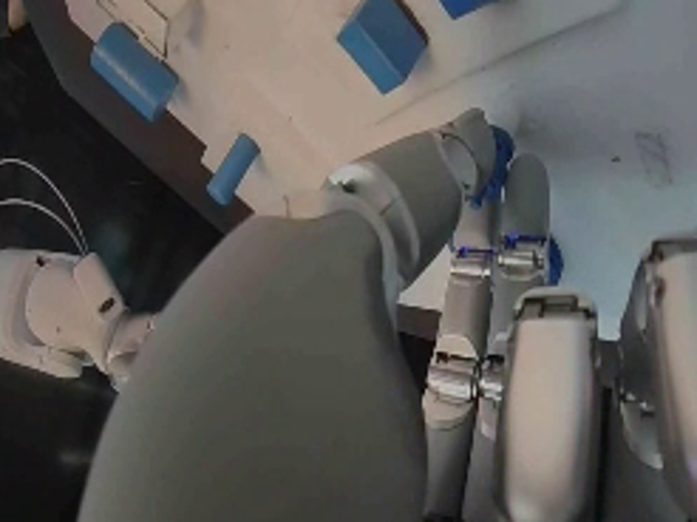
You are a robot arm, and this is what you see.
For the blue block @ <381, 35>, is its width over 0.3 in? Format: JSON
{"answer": true}
